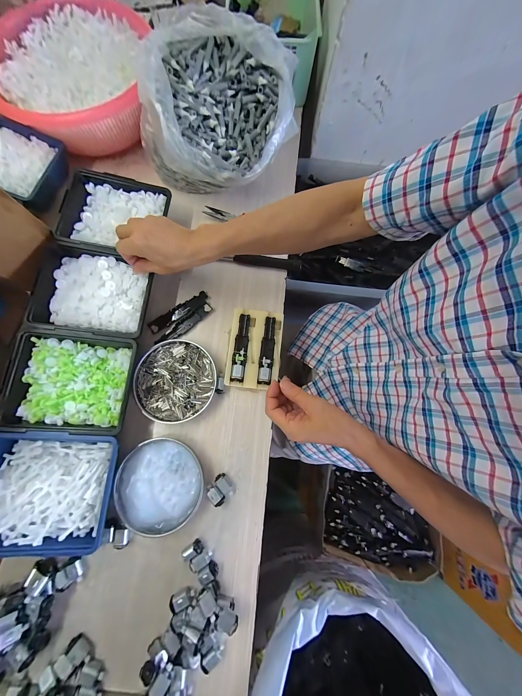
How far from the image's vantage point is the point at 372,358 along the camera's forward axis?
0.38m

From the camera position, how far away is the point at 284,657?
1.046ft

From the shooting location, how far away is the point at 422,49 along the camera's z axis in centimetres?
40.8

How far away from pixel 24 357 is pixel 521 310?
1.898ft

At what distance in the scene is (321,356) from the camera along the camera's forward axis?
490 mm

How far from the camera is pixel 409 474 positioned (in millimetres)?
276

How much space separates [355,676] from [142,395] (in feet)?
1.89

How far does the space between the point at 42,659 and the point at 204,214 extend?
2.432 ft

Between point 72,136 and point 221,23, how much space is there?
1.083 ft

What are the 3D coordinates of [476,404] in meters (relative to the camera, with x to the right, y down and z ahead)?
(0.206, 0.054, 0.215)

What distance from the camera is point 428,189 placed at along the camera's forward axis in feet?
0.74

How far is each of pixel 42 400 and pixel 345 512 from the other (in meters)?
0.73

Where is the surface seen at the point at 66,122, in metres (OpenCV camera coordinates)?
(-0.351, -0.408, 0.408)

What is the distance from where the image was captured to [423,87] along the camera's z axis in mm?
456

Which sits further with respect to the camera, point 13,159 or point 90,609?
point 13,159

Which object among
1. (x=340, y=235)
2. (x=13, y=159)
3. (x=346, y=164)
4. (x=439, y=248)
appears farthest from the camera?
(x=346, y=164)

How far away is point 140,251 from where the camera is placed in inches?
12.83

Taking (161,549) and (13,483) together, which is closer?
(13,483)

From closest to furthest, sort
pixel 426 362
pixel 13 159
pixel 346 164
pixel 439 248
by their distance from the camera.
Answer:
pixel 439 248
pixel 426 362
pixel 13 159
pixel 346 164

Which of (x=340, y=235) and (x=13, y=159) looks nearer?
(x=340, y=235)

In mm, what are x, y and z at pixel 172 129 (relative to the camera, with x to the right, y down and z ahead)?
(-138, -341, 353)

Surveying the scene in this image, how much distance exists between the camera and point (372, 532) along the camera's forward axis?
59.3 centimetres

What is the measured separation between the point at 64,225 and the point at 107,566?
550mm
